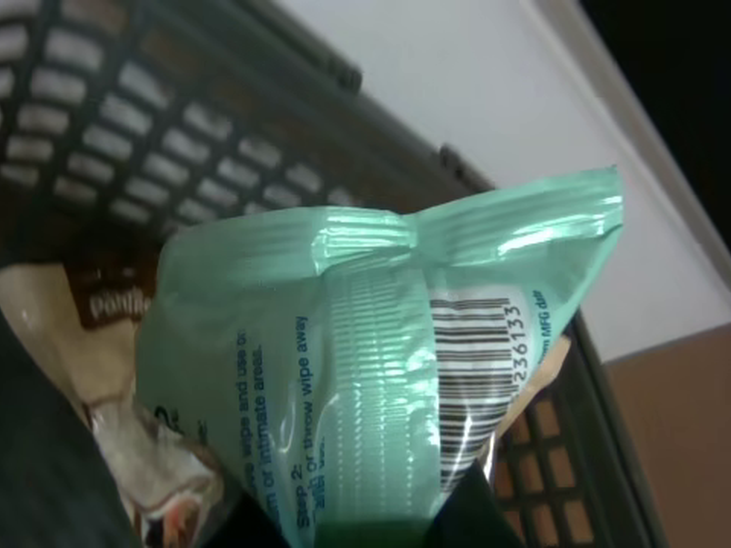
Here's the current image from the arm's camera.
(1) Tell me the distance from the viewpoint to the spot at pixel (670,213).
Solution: about 53.1 cm
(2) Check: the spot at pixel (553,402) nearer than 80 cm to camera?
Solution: yes
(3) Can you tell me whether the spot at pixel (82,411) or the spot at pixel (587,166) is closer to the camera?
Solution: the spot at pixel (82,411)
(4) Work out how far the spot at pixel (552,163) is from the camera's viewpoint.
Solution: about 43.3 cm
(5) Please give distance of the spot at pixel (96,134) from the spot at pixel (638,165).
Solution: about 43.7 cm
